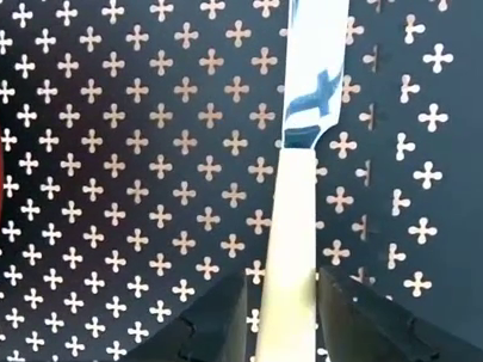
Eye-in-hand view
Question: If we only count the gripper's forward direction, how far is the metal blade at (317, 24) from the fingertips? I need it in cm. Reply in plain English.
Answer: Along the gripper's pointing direction, the metal blade at (317, 24) lies ahead of the fingertips by 2.8 centimetres.

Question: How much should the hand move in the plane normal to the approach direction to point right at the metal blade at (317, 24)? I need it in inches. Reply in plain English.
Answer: The sideways and vertical offset from the gripper's axis to the metal blade at (317, 24) is 0.4 inches to the right and 2.7 inches up.

